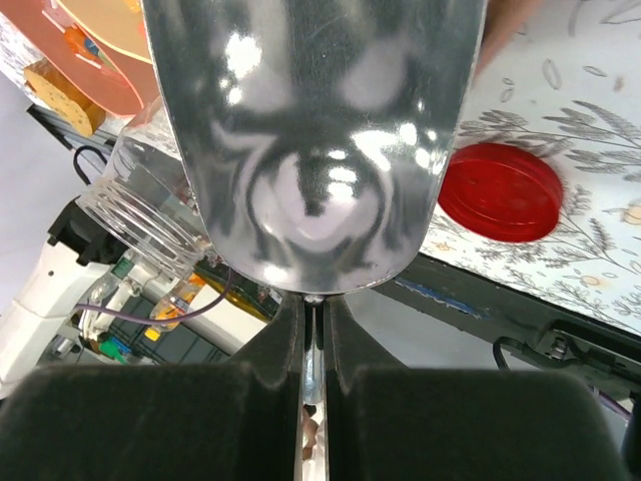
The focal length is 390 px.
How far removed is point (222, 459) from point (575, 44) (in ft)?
0.54

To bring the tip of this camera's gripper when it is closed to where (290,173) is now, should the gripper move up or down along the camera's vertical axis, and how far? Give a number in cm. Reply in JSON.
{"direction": "up", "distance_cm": 3.6}

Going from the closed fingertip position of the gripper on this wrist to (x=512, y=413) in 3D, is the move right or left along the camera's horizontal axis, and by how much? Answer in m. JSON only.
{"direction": "right", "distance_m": 0.017}

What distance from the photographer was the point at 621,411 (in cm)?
35.7

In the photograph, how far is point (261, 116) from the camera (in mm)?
84

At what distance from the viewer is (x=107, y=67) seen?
1.005 ft

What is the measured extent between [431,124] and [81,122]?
50.3 cm

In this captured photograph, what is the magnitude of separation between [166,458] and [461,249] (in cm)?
27.8

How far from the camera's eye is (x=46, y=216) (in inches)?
29.08

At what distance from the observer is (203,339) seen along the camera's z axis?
264.0 centimetres

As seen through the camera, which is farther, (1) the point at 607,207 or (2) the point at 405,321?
(2) the point at 405,321

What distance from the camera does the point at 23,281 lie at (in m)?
0.74

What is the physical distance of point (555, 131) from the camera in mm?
166

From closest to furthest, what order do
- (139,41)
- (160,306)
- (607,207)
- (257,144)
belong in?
(257,144), (607,207), (139,41), (160,306)

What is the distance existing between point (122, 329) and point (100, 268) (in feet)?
8.67

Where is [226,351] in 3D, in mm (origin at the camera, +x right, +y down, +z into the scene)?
(-616, 695, 2572)

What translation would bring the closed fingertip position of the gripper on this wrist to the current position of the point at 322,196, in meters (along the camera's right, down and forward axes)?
(0.002, -0.031, -0.055)

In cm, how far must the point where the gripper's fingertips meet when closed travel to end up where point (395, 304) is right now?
32.6

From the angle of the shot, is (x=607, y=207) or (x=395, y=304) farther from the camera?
(x=395, y=304)

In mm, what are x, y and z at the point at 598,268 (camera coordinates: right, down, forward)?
(157, 13, 220)

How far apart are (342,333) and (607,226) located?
0.17 metres

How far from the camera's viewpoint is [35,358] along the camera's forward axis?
1.615 feet

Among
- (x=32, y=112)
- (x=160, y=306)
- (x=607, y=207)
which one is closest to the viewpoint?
(x=607, y=207)

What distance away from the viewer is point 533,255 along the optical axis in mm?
243

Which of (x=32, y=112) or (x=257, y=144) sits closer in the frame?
(x=257, y=144)

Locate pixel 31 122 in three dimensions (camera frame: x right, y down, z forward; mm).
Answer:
(-496, -209, 666)

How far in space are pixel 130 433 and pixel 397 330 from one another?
21.42 inches
